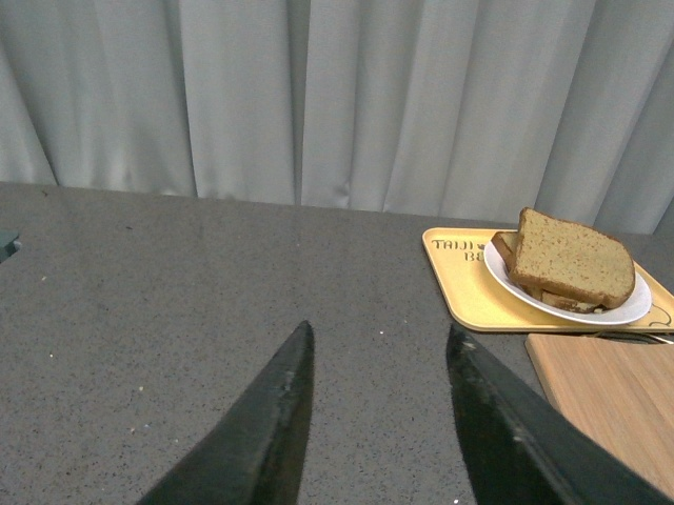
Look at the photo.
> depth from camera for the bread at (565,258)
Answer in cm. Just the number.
52.2
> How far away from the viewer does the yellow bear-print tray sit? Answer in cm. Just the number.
53.4
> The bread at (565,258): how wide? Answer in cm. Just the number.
14.7
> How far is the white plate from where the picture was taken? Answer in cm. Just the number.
51.1
